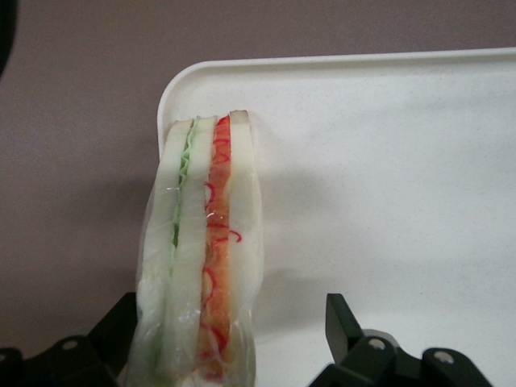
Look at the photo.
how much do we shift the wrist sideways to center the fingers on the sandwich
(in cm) Left 1.2 cm
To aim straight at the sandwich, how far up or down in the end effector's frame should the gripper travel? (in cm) Up 3.2 cm
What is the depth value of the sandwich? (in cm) 13.1 cm
